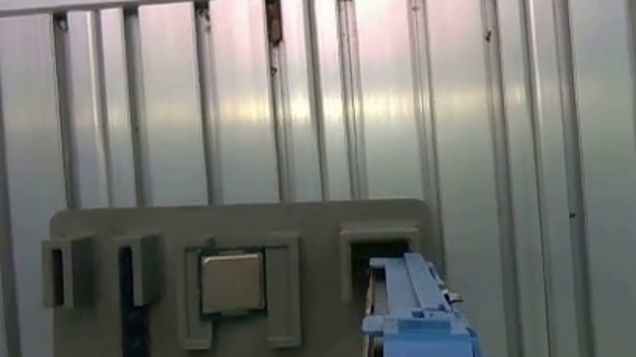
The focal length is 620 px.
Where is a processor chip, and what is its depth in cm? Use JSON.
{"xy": [231, 280], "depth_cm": 32.4}
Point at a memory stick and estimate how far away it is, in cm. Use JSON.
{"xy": [132, 339], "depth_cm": 32.1}
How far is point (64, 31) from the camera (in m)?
0.347
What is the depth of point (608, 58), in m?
0.343
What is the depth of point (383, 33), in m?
0.342
